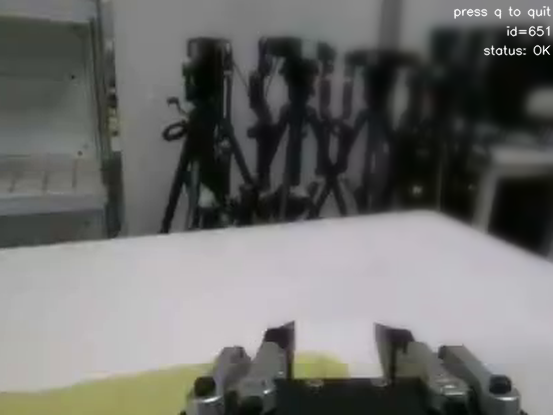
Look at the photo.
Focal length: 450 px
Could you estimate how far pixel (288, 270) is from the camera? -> 19.3 inches
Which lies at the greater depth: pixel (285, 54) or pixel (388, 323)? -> pixel (285, 54)
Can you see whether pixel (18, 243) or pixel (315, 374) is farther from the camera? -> pixel (18, 243)
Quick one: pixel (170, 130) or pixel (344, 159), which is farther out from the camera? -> pixel (344, 159)
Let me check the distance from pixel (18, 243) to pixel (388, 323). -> 45.7 inches
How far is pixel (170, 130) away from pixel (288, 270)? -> 35.1 inches
